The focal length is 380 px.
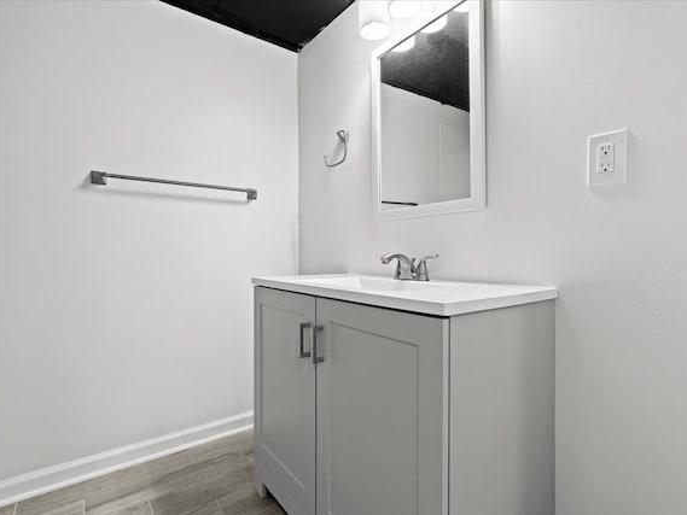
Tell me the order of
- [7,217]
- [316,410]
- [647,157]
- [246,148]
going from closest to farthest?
[647,157] → [316,410] → [7,217] → [246,148]

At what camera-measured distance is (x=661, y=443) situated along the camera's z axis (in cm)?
88

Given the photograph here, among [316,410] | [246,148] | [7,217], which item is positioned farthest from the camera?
[246,148]

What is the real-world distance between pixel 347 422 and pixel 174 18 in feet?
6.26

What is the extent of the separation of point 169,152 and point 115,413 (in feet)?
3.84

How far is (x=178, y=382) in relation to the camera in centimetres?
180

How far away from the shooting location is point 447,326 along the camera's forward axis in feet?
2.46

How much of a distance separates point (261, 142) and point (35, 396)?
1.49 m

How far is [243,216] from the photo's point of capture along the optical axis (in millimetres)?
2001

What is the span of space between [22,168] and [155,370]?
3.18ft

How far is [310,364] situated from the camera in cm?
112

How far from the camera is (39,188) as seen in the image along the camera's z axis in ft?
4.79

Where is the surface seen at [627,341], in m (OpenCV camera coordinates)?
(0.69, 0.20, 0.93)

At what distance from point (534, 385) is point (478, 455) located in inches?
10.9

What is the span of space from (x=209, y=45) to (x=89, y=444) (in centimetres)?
188

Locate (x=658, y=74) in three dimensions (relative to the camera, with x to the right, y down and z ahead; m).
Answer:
(0.71, -0.42, 0.87)

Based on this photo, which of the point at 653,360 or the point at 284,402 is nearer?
the point at 653,360

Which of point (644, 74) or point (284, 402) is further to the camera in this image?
point (284, 402)

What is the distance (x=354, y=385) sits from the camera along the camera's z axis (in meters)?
0.96

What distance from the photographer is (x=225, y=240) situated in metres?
1.94

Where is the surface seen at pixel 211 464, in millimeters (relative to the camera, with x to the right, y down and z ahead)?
(-567, 895, 1646)

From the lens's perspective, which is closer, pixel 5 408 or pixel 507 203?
pixel 507 203

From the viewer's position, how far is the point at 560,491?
3.42ft
